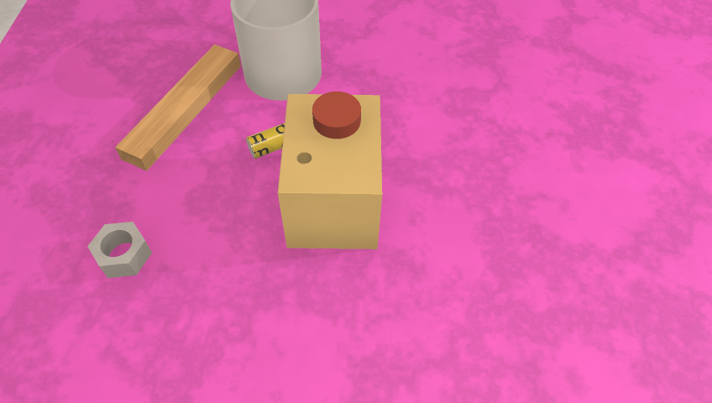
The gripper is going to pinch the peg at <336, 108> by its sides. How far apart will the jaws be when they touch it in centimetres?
3.8 cm
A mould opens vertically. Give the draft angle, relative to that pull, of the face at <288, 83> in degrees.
0 deg
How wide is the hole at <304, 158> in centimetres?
1.1 cm
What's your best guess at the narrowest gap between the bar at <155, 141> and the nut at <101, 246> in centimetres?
6.7 cm
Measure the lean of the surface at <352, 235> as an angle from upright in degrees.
0 deg
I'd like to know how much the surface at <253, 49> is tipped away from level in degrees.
90 deg
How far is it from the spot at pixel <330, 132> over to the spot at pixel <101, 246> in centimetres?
20.3 cm
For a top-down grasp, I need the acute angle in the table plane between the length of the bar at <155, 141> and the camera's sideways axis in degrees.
63 deg
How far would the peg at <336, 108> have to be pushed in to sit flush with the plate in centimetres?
1.3 cm
